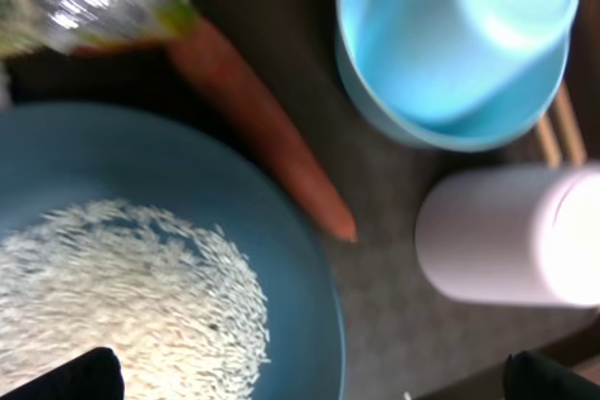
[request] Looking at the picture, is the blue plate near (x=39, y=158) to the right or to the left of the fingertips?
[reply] left
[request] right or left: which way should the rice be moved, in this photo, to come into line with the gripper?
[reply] right
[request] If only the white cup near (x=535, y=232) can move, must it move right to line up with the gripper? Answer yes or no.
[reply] no
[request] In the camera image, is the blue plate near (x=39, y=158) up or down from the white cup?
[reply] up
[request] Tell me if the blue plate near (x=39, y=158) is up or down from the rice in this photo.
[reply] up
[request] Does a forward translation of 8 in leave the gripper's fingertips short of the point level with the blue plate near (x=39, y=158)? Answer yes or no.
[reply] no
